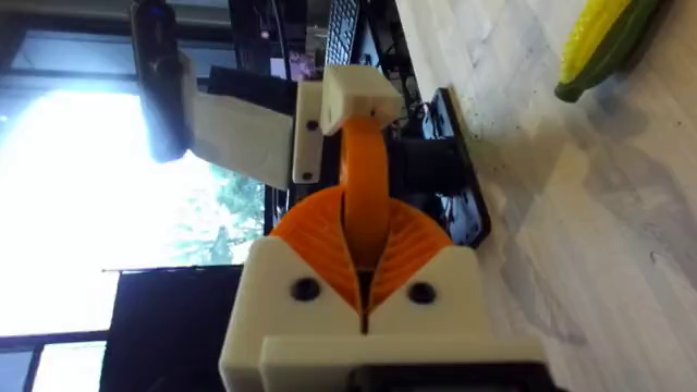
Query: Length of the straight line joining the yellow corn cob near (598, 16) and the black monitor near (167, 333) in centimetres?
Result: 183.7
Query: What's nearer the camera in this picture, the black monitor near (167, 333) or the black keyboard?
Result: black keyboard
